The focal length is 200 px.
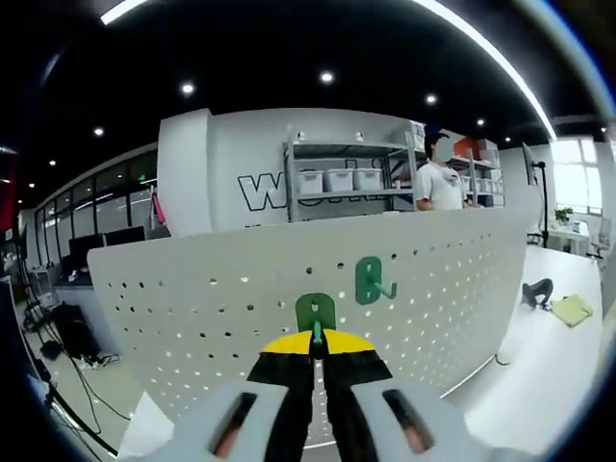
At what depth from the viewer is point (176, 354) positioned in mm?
145

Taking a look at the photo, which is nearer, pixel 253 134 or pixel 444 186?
pixel 444 186

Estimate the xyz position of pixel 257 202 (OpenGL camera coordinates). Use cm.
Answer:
(-70.7, 41.8, -249.3)

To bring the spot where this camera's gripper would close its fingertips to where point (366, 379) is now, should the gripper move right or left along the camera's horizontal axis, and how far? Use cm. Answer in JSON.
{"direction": "right", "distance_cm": 2.1}

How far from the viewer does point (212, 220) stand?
7.378 ft

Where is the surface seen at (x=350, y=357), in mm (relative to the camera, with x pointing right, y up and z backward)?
(15, -50, -72)

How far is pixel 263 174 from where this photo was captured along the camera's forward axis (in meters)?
2.464

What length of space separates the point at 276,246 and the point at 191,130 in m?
2.650

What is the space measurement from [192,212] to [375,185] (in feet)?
6.989

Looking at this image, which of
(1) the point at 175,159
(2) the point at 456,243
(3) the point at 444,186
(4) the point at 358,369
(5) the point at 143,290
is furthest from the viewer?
(1) the point at 175,159

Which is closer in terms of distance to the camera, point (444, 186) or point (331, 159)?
point (444, 186)

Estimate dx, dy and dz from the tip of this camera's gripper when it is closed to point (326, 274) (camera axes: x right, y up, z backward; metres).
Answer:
(0.014, 0.019, -0.039)

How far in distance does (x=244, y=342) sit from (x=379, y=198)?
9.534 feet

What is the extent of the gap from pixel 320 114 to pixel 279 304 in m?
2.973

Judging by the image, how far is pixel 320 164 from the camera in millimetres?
2595

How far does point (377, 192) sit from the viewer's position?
84.88 inches

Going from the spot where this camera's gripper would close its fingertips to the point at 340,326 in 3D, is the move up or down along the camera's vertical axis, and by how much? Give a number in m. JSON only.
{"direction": "down", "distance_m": 0.033}

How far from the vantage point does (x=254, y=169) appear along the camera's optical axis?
2.429 meters

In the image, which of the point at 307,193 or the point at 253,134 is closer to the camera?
the point at 307,193

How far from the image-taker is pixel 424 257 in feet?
0.598

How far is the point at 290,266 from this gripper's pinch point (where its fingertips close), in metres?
0.044

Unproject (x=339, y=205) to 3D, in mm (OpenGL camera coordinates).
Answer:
(346, 401, -2676)

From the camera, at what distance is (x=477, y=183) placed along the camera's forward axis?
2676 mm

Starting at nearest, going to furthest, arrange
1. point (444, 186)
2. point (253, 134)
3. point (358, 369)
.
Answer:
point (358, 369) → point (444, 186) → point (253, 134)

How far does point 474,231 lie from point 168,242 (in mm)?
324

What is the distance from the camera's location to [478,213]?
0.645ft

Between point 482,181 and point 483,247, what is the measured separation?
3.907m
